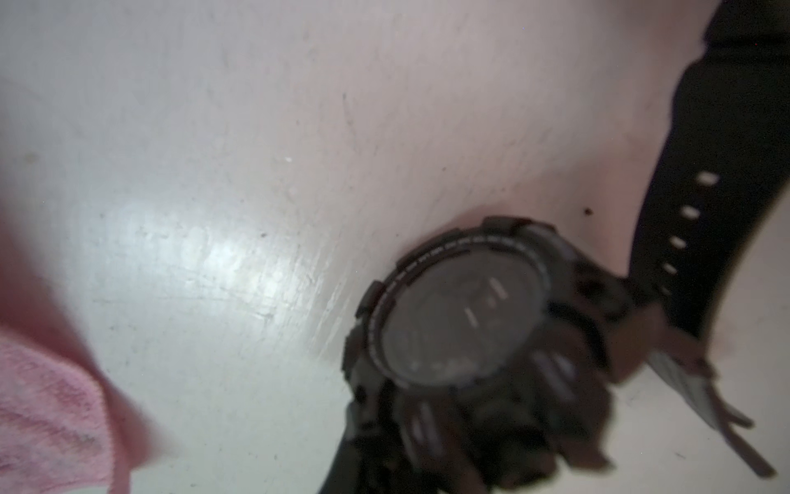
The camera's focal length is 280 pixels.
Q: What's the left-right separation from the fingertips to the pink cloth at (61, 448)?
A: left: 5.1 in
